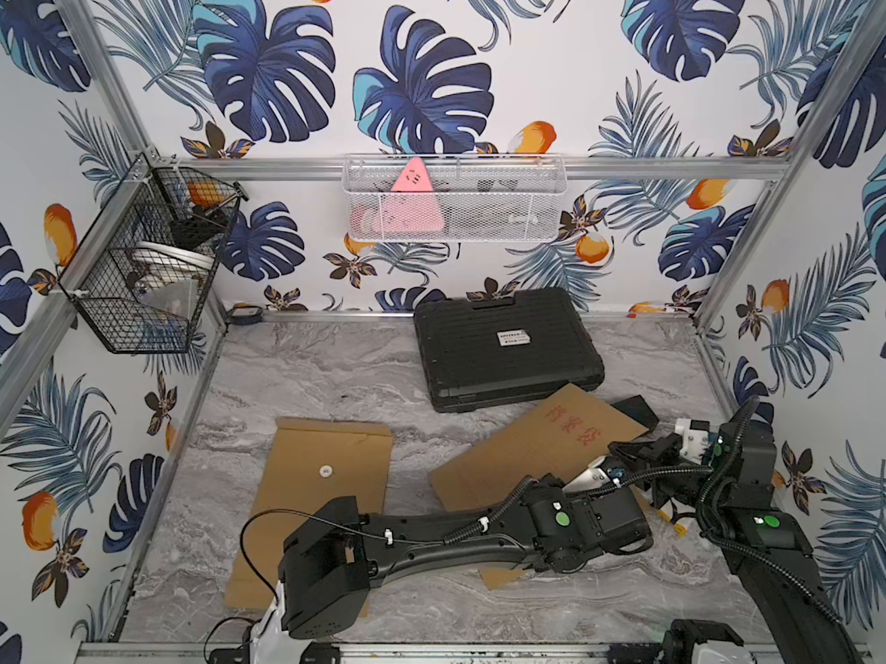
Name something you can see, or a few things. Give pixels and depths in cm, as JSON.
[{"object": "black wire basket", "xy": [177, 223], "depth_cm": 99.2}, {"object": "pink triangular item", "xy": [412, 201], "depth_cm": 93.8}, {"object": "black round tape roll", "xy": [241, 314], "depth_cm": 123.8}]
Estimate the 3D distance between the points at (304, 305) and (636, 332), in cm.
82.1
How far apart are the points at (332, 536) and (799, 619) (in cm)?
45.1
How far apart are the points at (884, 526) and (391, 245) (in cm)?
99.9
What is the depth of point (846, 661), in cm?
45.1
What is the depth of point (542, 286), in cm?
122.4
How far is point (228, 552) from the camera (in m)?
0.884
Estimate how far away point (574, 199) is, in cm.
102.9
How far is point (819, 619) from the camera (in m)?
0.479
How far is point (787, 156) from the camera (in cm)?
93.8
